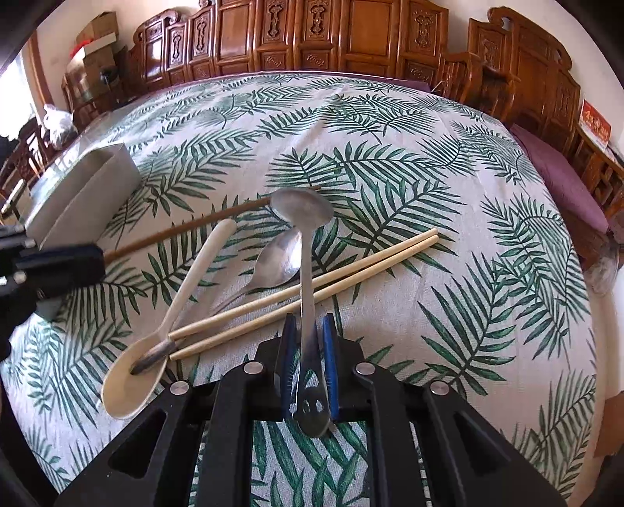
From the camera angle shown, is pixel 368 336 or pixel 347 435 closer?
pixel 347 435

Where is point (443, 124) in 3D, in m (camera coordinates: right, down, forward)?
(0.204, -0.214, 0.283)

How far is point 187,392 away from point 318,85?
1.641 feet

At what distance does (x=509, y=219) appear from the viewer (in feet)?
0.572

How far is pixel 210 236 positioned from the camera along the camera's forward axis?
15.7 cm

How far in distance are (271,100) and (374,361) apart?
1.295 ft

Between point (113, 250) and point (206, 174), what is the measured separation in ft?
0.392

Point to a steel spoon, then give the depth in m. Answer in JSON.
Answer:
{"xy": [302, 218], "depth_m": 0.157}

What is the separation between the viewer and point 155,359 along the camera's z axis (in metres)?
0.114

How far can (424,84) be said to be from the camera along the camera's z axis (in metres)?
0.739

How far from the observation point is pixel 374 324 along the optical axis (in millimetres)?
130

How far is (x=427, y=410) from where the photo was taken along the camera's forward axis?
59 millimetres

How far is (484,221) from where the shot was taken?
0.172 meters

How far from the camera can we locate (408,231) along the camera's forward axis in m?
0.166

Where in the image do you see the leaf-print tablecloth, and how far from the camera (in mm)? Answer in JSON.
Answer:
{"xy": [429, 176], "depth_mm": 204}

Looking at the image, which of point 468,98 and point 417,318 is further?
point 468,98

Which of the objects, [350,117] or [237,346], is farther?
[350,117]

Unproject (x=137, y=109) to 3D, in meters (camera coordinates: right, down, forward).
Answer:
(-0.505, -0.449, 0.455)

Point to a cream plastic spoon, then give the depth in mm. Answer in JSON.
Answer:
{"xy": [164, 332], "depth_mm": 127}

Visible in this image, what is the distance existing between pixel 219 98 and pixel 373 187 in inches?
15.44
